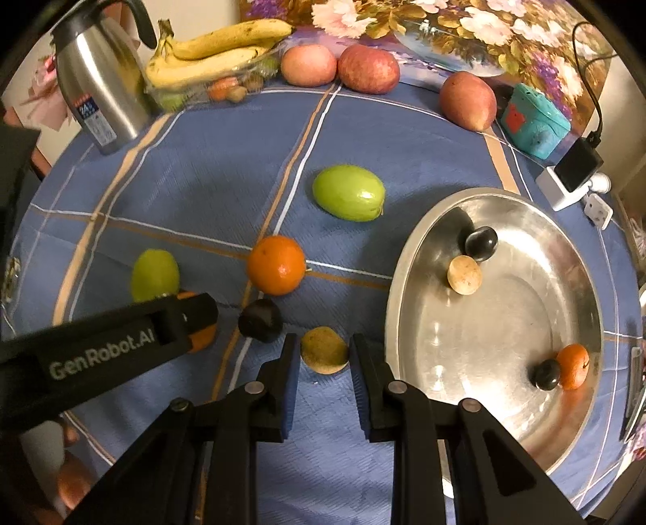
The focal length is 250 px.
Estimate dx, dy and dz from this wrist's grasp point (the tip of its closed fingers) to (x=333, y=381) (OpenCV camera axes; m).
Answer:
(0.006, 0.026, 0.009)

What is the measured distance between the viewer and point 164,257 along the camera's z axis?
14.1cm

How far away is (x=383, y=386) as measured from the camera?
0.080 m

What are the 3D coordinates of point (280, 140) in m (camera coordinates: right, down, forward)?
(-0.040, -0.130, 0.207)

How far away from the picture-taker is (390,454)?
12.1cm

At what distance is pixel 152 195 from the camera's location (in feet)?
0.624

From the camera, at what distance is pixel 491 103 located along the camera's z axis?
0.178 meters

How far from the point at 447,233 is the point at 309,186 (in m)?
0.110

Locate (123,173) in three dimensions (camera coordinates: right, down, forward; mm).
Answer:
(-239, -125, 207)

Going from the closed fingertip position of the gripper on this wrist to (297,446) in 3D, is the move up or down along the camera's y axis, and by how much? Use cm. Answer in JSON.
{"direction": "down", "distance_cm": 6.6}

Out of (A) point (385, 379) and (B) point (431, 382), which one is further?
(B) point (431, 382)

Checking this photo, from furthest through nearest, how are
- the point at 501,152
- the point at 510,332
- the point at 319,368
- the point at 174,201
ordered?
1. the point at 501,152
2. the point at 174,201
3. the point at 510,332
4. the point at 319,368

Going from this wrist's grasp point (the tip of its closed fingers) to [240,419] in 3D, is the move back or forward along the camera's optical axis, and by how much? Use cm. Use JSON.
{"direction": "back", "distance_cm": 6.8}

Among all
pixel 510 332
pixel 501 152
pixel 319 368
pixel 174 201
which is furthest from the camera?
pixel 501 152

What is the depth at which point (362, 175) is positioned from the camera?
0.151m

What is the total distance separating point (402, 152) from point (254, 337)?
0.646 ft

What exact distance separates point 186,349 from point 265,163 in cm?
17.8

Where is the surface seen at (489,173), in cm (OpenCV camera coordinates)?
(17.1, -10.6, 19.3)

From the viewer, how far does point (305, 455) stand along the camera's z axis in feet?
0.401

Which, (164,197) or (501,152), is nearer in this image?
(164,197)

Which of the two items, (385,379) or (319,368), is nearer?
(385,379)

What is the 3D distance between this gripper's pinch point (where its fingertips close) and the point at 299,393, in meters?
0.037

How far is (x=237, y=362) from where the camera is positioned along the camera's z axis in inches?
5.61

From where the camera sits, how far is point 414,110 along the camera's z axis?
0.228 meters

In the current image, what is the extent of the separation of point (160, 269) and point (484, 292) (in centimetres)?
22.8

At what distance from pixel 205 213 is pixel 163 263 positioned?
60 mm

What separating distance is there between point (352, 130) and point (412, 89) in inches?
6.34
